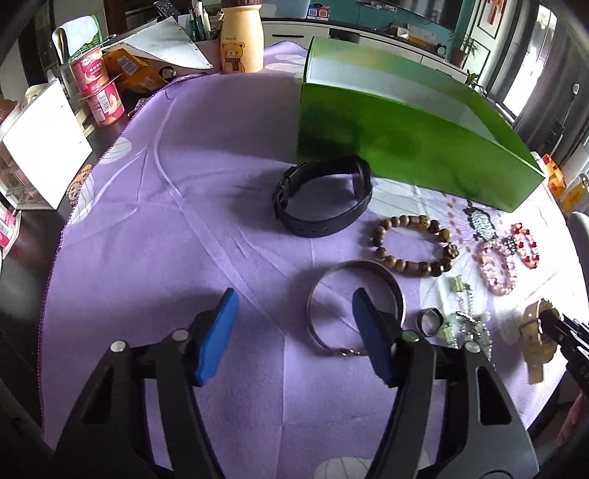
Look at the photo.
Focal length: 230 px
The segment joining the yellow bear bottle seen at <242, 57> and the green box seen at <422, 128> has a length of 292 mm.
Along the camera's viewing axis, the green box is 130 mm out.
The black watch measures 64 mm across.
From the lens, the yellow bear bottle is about 263 mm away.
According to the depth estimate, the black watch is 155 mm from the camera.
